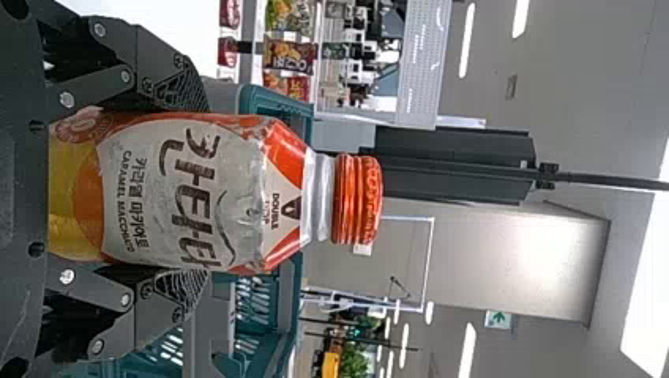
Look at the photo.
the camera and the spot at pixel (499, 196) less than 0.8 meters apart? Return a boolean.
false
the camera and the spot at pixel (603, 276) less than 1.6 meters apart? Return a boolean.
false
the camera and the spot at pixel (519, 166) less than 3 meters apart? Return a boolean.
true
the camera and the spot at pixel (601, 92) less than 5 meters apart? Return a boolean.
true
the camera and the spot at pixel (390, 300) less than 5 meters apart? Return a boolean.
true
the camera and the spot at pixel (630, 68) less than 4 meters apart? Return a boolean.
true
